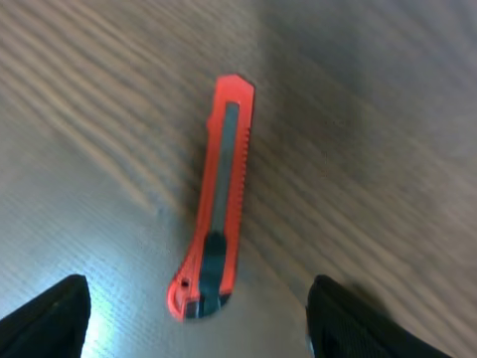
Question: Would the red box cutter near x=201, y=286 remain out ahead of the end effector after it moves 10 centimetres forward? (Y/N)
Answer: N

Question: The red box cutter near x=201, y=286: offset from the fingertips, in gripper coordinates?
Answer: right by 0.3 centimetres / down by 6.1 centimetres / forward by 6.6 centimetres

